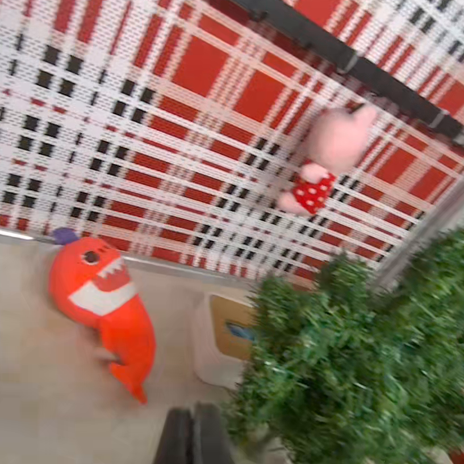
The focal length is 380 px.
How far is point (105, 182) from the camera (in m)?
0.659
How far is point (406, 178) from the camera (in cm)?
81.8
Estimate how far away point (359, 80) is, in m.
0.647
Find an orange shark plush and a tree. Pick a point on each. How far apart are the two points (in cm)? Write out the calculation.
Orange shark plush: pixel (91, 286), depth ~ 49.6 cm
Tree: pixel (383, 376), depth ~ 32.4 cm
Gap across the image ~ 29.3 cm
Depth gap = 49.6 - 32.4 = 17.2 cm
Total distance = sqrt(gap across the image**2 + depth gap**2) = sqrt(29.3**2 + 17.2**2) = 34.0 cm
